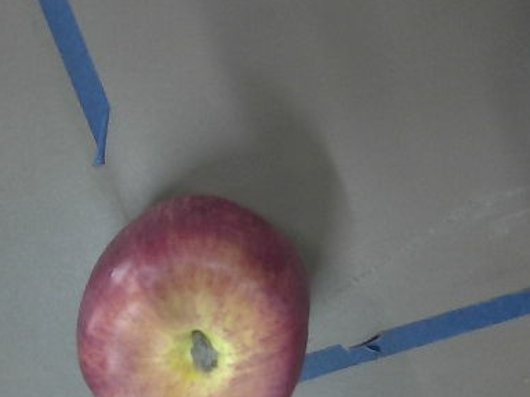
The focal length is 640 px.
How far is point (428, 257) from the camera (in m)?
0.23
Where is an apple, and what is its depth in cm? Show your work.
Position in the image: (192, 317)
Opposite edges: (93, 272), (299, 375)
Size in the image = √((299 − 93)² + (375 − 272)²) = 230 px
Real size ≈ 7.0 cm
Distance = focal length × real size ÷ size in the image = 640 × 7.0 ÷ 230 = 19.5 cm
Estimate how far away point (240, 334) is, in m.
0.18
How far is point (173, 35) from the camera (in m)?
0.22
